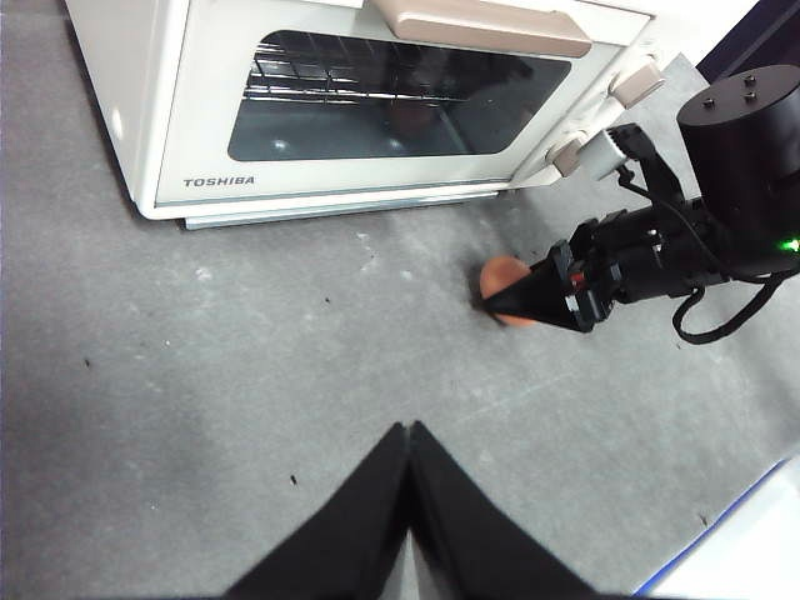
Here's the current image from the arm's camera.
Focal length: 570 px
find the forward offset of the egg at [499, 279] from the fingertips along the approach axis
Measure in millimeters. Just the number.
311
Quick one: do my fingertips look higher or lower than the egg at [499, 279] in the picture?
lower
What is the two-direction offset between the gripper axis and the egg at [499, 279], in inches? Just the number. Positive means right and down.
[+2.7, +2.6]
